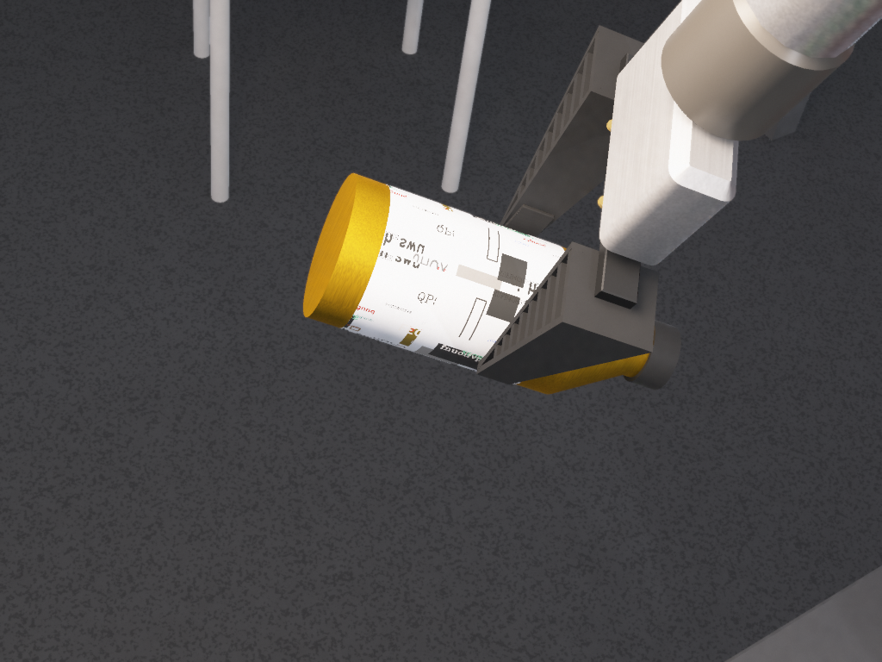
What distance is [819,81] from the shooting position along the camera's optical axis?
1.300ft

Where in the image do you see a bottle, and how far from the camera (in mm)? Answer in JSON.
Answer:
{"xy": [444, 283], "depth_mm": 535}

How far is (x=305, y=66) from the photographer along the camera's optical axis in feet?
7.806

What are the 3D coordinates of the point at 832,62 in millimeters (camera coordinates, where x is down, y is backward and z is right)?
(-79, -389, 115)

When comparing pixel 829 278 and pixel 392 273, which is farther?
pixel 829 278

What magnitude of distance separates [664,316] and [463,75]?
1.595ft

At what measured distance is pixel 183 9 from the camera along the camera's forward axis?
8.044ft

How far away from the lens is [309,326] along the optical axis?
196.0 centimetres

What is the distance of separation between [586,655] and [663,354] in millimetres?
1142

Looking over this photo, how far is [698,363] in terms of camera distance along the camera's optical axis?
78.98 inches

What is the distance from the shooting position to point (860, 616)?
2.302 ft

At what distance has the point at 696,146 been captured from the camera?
1.366ft

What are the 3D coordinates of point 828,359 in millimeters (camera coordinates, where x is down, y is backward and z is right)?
(43, -2046, 599)

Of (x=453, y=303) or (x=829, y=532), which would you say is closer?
(x=453, y=303)

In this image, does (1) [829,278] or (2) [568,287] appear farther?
(1) [829,278]

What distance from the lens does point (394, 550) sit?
1716mm

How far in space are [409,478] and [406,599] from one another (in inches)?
7.37

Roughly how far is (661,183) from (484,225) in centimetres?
14.6
